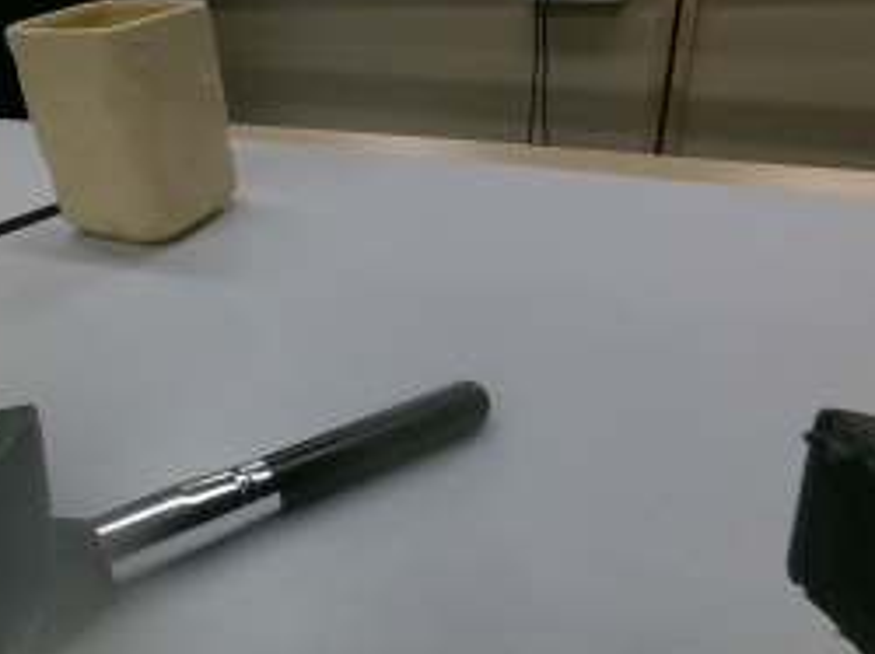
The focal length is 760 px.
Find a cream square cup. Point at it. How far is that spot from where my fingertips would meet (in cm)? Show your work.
Where the fingertips would meet: pixel (408, 438), depth ≈ 11.2 cm
Cream square cup: pixel (117, 57), depth ≈ 34.6 cm
Ahead = object depth − fingertip depth = 34.6 − 11.2 = 23.4 cm
Right of the fingertips ≈ -11.4 cm
Down from the fingertips ≈ -15.7 cm
Distance = √(ahead² + right² + down²) = √(23.4² + (-11.4)² + (-15.7)²) = 30.4 cm
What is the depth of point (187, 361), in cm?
30.3
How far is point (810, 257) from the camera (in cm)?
32.9
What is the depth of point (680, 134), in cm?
140.5
